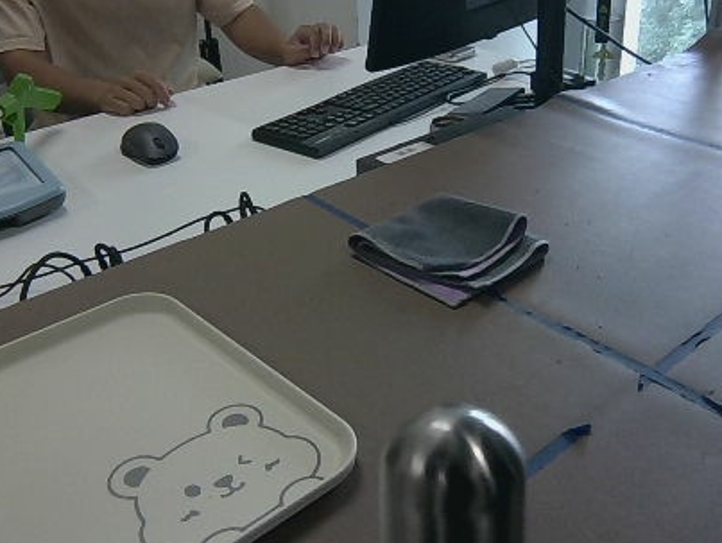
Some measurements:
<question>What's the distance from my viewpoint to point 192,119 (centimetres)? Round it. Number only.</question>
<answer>137</answer>
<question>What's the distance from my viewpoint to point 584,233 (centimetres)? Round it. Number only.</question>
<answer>74</answer>
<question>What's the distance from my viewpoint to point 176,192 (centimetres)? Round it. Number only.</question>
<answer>111</answer>
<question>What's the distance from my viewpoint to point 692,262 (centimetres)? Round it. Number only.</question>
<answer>69</answer>
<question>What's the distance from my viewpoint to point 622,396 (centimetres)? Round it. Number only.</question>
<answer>54</answer>
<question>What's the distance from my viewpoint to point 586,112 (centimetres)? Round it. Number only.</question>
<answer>101</answer>
